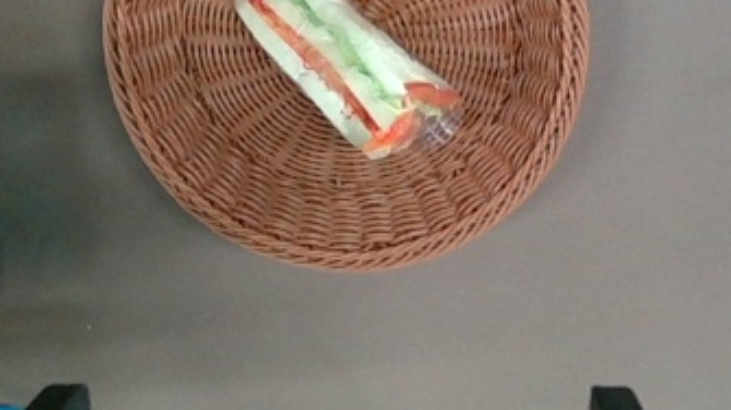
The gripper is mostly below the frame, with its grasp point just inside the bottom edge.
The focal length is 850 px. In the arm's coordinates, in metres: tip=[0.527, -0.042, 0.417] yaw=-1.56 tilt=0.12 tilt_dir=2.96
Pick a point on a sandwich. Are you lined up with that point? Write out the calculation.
Sandwich: at (343, 57)
Where the gripper would land: (397, 62)
Gap right in the image: about -0.030 m
Gap up in the image: about 0.002 m
Image right, in the arm's axes = (cos(yaw), sin(yaw)) = (cos(-1.56), sin(-1.56)) = (0.011, -1.000)
Image up, in the arm's axes = (-sin(yaw), cos(yaw)) = (1.000, 0.011)
Move = gap right * image right + gap up * image up = -0.030 * (0.011, -1.000) + 0.002 * (1.000, 0.011) = (0.002, 0.030) m
Goal = tip + move = (0.527, -0.042) + (0.002, 0.030) = (0.529, -0.012) m
Distance to move = sqrt(0.002^2 + 0.030^2) = 0.030 m
Lined up (within 0.02 m)? 0.030 >= 0.02, so no
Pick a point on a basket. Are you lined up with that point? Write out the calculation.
Basket: at (175, 149)
Where the gripper would land: (397, 62)
Gap right in the image: about -0.146 m
Gap up in the image: about -0.068 m
Image right, in the arm's axes = (cos(yaw), sin(yaw)) = (cos(-1.56), sin(-1.56)) = (0.011, -1.000)
Image up, in the arm's axes = (-sin(yaw), cos(yaw)) = (1.000, 0.011)
Move = gap right * image right + gap up * image up = -0.146 * (0.011, -1.000) + (-0.068) * (1.000, 0.011) = (-0.070, 0.145) m
Goal = tip + move = (0.527, -0.042) + (-0.070, 0.145) = (0.457, 0.103) m
Distance to move = sqrt((-0.070)^2 + 0.145^2) = 0.161 m
Lined up (within 0.02 m)? 0.161 >= 0.02, so no
